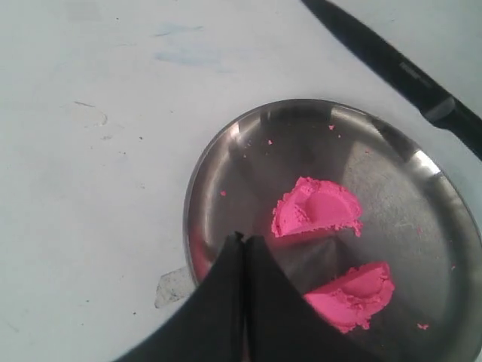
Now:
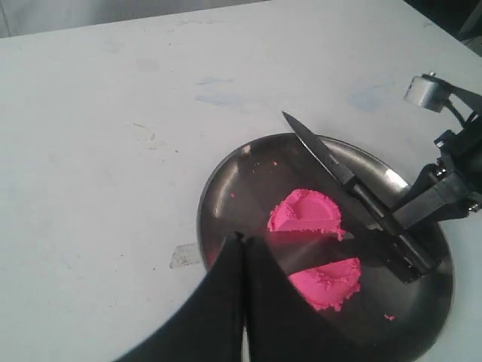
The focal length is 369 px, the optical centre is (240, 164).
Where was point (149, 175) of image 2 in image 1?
[109, 176]
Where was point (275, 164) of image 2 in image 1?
[269, 143]
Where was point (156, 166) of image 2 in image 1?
[117, 162]
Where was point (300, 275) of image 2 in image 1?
[322, 298]
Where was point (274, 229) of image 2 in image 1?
[280, 234]
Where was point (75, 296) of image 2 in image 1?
out of view
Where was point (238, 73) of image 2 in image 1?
[207, 17]
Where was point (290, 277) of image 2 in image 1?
[307, 296]
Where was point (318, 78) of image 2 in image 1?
[305, 18]
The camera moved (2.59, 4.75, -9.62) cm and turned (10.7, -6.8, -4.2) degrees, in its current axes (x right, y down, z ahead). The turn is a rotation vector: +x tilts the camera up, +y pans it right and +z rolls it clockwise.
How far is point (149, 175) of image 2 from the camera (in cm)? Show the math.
Same point in image 1: (109, 176)
Lens distortion: small
Without the rotation = (109, 176) rotated by (-10.7, 6.8, 4.2) degrees = (151, 237)
Parallax in y = 237 − 175 = 62 px
Pixels from centre = 237 − 164 = 73 px
Depth = (focal length × move down − pixels from centre × move ahead) / parallax = (369 × 4.75 − 73 × (-9.62)) / 62 = (1752.75 − (-702.26)) / 62 = 2455.01 / 62 = 39.6 cm
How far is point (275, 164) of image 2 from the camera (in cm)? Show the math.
Same point in image 1: (269, 143)
Lens distortion: small
Without the rotation = (269, 143) rotated by (-10.7, 6.8, 4.2) degrees = (313, 216)
Parallax in y = 216 − 164 = 52 px
Pixels from centre = 216 − 164 = 52 px
Depth = (focal length × move down − pixels from centre × move ahead) / parallax = (369 × 4.75 − 52 × (-9.62)) / 52 = (1752.75 − (-500.24)) / 52 = 2252.99 / 52 = 43.3 cm
